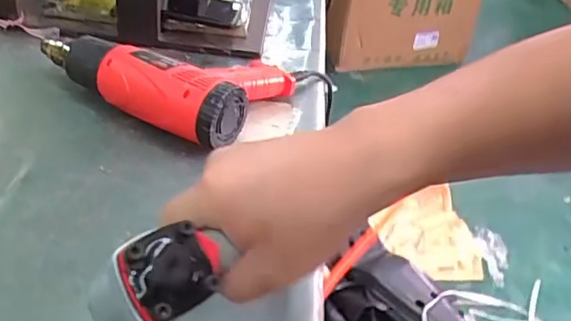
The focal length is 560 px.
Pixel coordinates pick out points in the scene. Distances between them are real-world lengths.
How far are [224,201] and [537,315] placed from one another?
136.3 centimetres

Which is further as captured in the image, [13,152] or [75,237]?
[13,152]

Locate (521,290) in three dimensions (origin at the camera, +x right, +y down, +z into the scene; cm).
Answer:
(61.5, 34.0, 155.3)

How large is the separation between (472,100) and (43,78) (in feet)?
1.660

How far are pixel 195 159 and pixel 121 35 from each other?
297mm

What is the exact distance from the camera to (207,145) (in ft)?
1.822

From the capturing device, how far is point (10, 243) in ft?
1.470

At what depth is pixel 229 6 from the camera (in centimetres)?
76.7

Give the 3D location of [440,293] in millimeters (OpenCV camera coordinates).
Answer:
(357, 309, 1364)

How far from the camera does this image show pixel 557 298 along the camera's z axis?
150.6 centimetres

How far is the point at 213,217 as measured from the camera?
314 mm

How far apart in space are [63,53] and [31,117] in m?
0.095

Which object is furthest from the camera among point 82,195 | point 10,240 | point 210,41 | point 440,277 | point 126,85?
point 440,277

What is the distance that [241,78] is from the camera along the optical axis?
641mm

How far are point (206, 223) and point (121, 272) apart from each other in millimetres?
62

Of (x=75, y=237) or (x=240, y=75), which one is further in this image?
(x=240, y=75)

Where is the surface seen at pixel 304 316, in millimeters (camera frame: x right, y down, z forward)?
(13, 115, 426)

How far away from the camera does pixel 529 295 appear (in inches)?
59.96

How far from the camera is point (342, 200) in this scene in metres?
0.308

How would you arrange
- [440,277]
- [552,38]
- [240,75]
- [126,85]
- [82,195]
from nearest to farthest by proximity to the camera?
1. [552,38]
2. [82,195]
3. [126,85]
4. [240,75]
5. [440,277]

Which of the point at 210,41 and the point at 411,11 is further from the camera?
the point at 411,11

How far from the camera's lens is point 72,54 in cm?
62.6

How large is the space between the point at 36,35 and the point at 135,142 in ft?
0.919
